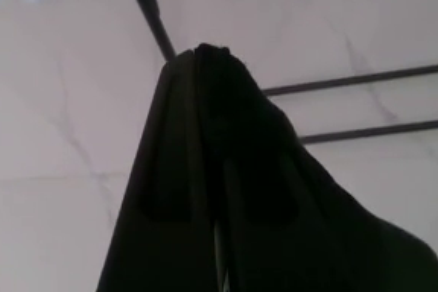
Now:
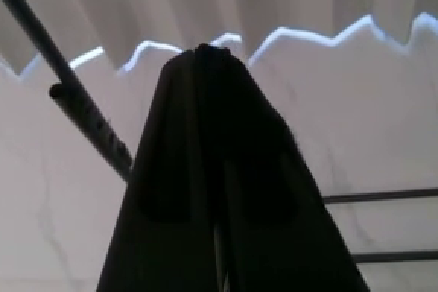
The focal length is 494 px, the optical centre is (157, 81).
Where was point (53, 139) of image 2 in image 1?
[70, 50]
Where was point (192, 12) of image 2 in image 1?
out of view
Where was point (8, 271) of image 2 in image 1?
[30, 172]
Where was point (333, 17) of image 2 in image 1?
out of view
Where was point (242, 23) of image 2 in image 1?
out of view
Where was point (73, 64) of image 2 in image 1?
out of view
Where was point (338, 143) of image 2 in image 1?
[356, 32]
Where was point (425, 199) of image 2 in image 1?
out of view
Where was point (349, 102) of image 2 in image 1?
out of view
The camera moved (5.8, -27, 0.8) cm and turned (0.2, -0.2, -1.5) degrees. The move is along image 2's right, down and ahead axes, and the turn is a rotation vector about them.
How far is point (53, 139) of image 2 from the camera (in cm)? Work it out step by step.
In image 1: (70, 50)
Lens distortion: small
Without the rotation = (70, 50) rotated by (-0.2, 0.2, 1.5) degrees = (73, 50)
Disparity in y = 50 - 139 = -89 px
Pixels from centre = 50 - 81 = -31 px
Depth = (focal length * move down - pixels from centre * move ahead) / disparity = (494 * (-27) - (-31) * 0.8) / (-89) = (-13338 - (-24.8)) / (-89) = -13313.2 / (-89) = 149.6 cm
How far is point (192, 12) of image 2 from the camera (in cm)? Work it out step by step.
In image 1: out of view, so can't triangulate
Depth by eye ≈ 138.6 cm
